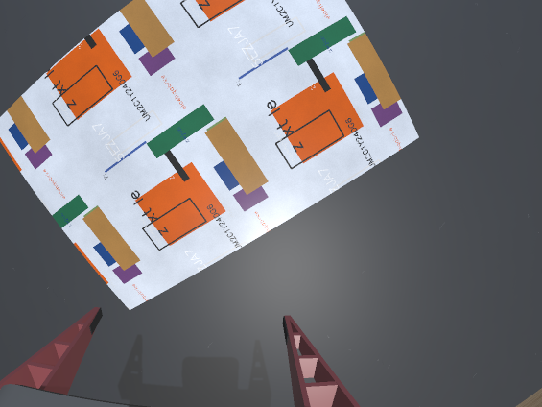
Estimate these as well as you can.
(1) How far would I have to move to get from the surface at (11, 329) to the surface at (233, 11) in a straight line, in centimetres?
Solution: I get 38.5 cm.
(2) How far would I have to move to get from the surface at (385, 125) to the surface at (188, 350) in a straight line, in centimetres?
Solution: I get 27.3 cm.
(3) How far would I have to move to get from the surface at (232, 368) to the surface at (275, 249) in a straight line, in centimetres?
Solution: I get 14.1 cm.
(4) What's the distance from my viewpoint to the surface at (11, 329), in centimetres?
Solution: The surface at (11, 329) sits about 31.0 cm away.
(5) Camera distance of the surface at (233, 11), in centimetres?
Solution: Its depth is about 23.8 cm.
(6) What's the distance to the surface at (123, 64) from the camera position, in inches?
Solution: Its depth is about 9.5 in.
